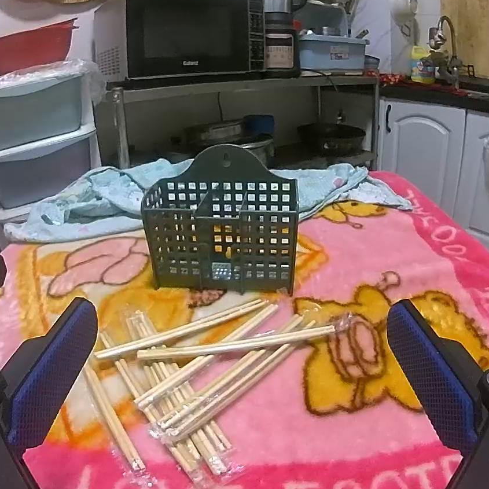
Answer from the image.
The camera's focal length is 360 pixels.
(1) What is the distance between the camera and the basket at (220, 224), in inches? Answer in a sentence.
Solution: From the viewpoint of this photo, the basket at (220, 224) is 15.3 in away.
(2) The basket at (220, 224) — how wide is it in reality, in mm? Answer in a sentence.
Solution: The basket at (220, 224) measures 174 mm across.
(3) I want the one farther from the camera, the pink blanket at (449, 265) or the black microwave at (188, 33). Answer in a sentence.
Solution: Depth comparison of the pink blanket at (449, 265) and the black microwave at (188, 33): the farther is the black microwave.
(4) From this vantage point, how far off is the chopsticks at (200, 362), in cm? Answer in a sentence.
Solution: Measured from the camera, the chopsticks at (200, 362) is 30.2 cm away.
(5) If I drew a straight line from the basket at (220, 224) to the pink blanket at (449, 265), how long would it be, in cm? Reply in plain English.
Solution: Straight-line distance, the basket at (220, 224) to the pink blanket at (449, 265): 31.4 cm.
